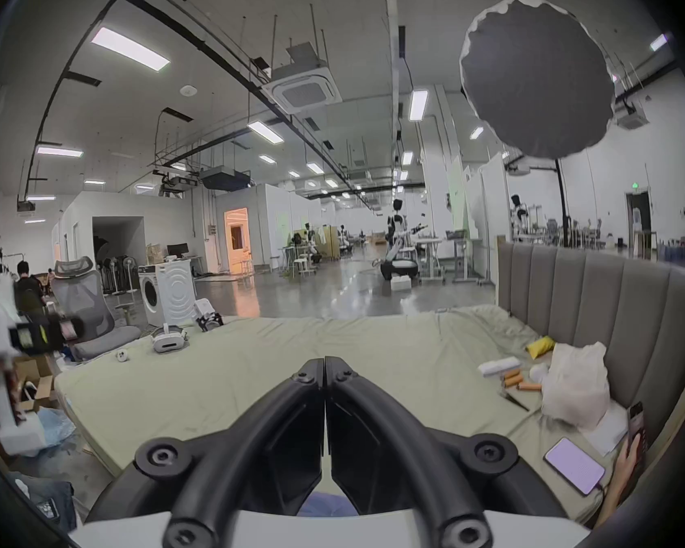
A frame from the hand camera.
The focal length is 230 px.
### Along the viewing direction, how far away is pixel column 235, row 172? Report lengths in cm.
It's roughly 643.2 centimetres from the lens.

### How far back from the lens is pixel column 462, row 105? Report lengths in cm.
It's about 520.0 centimetres away.

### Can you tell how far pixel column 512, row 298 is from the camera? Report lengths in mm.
About 918 millimetres.

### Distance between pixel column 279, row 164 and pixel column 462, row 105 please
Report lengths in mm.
About 6437 millimetres apart.

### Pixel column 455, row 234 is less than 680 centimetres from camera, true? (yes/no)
Yes.

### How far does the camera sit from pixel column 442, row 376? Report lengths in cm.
The camera is 63.7 centimetres from pixel column 442, row 376.

